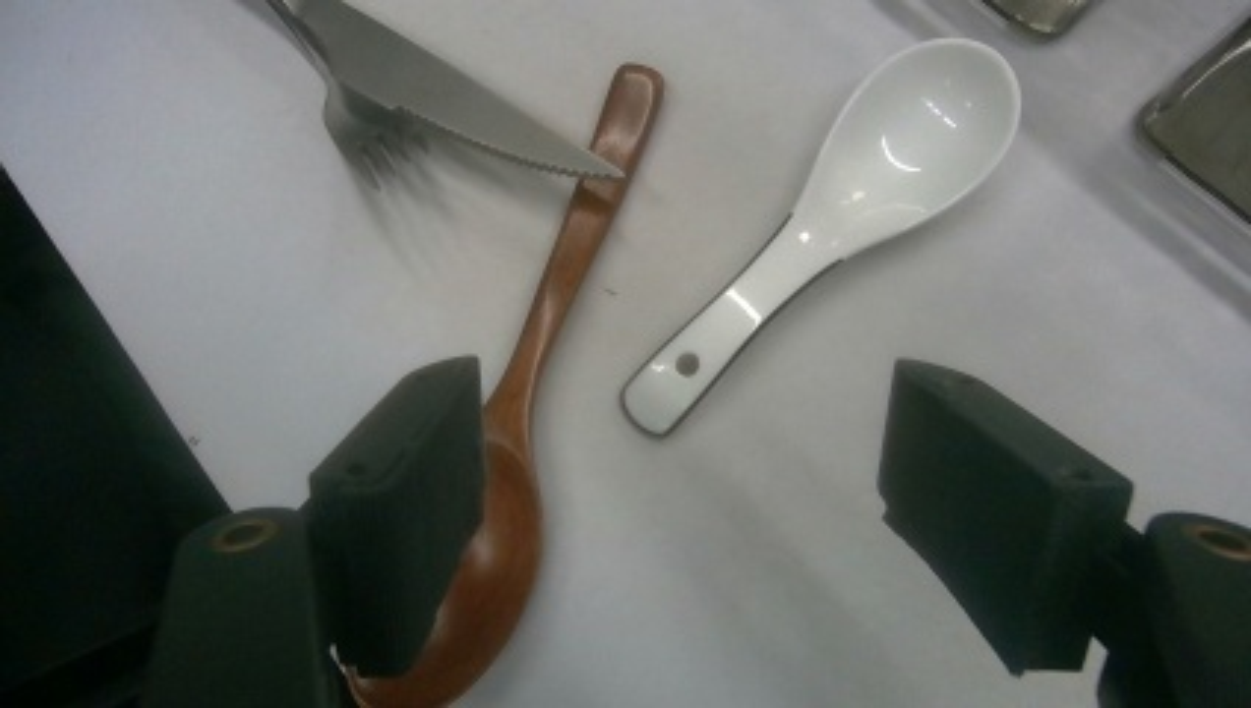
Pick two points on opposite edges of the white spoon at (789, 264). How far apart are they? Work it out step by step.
Real size ≈ 13.7 cm
Edge pixels: (635, 419), (998, 56)
Apparent size = √((998 − 635)² + (419 − 56)²) = 513 px
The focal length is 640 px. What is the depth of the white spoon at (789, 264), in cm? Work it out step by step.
Distance = focal length × real size ÷ apparent size = 640 × 13.7 ÷ 513 = 17.1 cm
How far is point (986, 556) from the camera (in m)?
0.08
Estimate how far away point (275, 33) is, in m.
0.21
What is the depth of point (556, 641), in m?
0.16
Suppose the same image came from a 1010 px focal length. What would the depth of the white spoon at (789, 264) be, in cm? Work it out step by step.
Distance = focal length × real size ÷ apparent size = 1010 × 13.7 ÷ 513 = 27.0 cm
